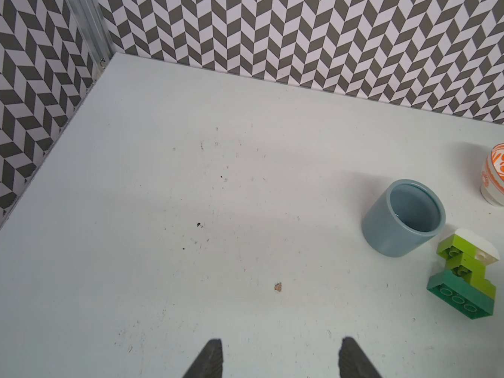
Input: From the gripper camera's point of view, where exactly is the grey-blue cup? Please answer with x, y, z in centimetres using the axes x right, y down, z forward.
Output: (18.2, 0.0, 34.2)
